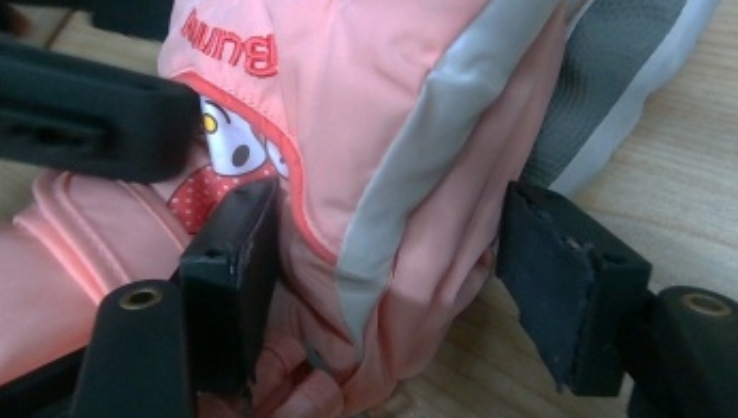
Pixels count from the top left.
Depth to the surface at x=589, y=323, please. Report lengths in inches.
3 inches, roughly.
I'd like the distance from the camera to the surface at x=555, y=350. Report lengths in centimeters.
The camera is 8 centimeters from the surface at x=555, y=350.
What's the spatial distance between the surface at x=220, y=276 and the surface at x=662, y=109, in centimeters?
Looks like 12 centimeters.
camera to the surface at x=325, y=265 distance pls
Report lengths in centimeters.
The camera is 8 centimeters from the surface at x=325, y=265.
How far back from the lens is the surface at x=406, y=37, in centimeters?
7 centimeters from the camera.
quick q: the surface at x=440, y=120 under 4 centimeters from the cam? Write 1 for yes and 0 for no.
0
